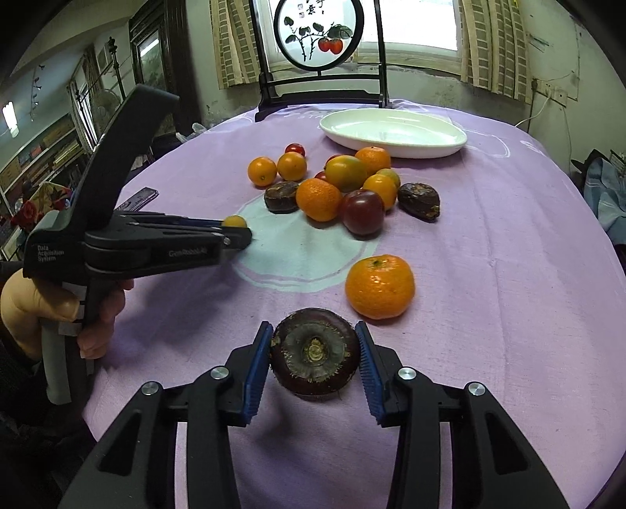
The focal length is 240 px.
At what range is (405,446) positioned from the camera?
45 mm

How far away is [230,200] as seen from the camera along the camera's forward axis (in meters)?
0.279

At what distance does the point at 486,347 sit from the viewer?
4.71 inches

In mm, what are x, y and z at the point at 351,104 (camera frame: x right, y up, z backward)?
(106, 458, -564)

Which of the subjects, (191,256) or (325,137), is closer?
(191,256)

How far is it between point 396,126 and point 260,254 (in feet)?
1.299

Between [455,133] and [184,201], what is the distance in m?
0.460

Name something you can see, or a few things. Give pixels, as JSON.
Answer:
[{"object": "dark water chestnut", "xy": [315, 352]}]

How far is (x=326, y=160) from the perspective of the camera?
32.1 cm

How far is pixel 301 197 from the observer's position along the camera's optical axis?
0.688 ft

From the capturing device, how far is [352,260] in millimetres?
188

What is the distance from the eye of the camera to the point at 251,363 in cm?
8.4

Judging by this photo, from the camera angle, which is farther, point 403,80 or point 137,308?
point 403,80

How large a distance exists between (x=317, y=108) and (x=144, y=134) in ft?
2.032

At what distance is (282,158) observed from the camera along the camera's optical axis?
0.276 metres

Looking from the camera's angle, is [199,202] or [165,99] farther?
[199,202]

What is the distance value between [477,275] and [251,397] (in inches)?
7.00

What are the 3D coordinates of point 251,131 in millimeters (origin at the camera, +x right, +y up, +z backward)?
(-145, 312, -482)
